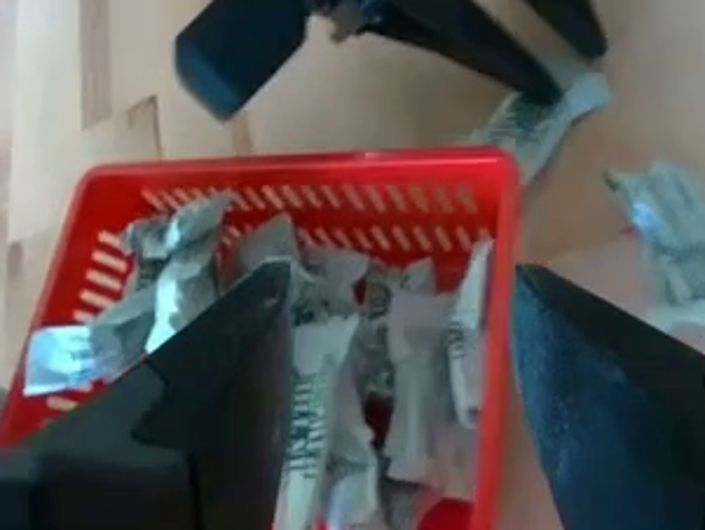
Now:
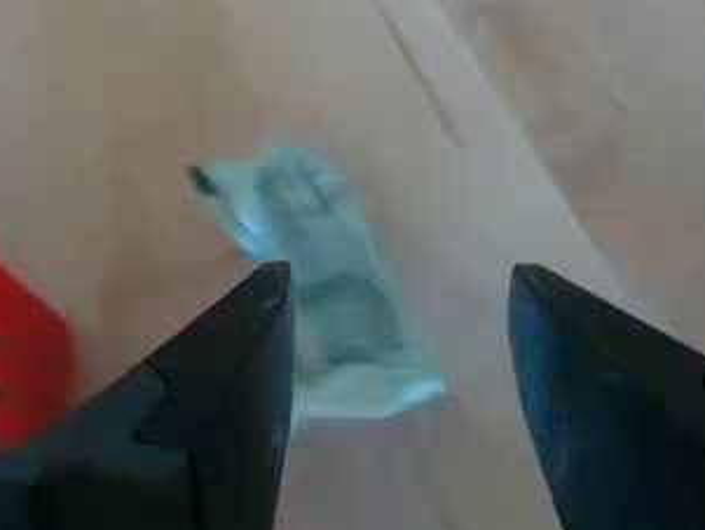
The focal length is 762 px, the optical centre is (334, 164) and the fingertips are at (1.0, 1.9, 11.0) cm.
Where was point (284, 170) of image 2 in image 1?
[663, 179]
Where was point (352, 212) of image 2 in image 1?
out of view
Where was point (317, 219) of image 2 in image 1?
[684, 210]
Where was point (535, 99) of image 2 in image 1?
out of view
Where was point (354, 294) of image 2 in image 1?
out of view
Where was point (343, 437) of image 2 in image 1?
out of view
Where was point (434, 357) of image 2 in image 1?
out of view
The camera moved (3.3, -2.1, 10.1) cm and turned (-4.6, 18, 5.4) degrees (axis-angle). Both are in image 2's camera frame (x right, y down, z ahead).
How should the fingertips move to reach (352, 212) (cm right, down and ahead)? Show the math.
Same point in image 1: out of view, so can't triangulate
Depth by eye ≈ 13.8 cm
Right of the camera = (x - centre x) · depth / focal length = (352 - 334) · 13.8 / 762 = 0.3 cm
Down from the camera = (y - centre y) · depth / focal length = (212 - 164) · 13.8 / 762 = 0.9 cm
From the fingertips = (right, down, depth) - fingertips = (0.3, 0.9, 13.8) - (1.0, 1.9, 11.0) = (-0.7, -1.0, 2.8) cm
Between the fingers? no
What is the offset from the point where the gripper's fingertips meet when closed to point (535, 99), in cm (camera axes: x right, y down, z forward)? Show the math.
Same point in image 1: out of view, so can't triangulate
Depth by eye ≈ 15.1 cm
Right of the camera = (x - centre x) · depth / focal length = (535 - 334) · 15.1 / 762 = 4.0 cm
Down from the camera = (y - centre y) · depth / focal length = (99 - 164) · 15.1 / 762 = -1.3 cm
From the fingertips = (right, down, depth) - fingertips = (4.0, -1.3, 15.1) - (1.0, 1.9, 11.0) = (3.0, -3.2, 4.1) cm
Between the fingers? no
